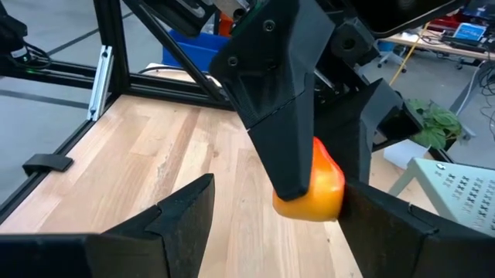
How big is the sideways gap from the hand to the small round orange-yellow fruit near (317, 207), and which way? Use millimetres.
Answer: 16 millimetres to the right.
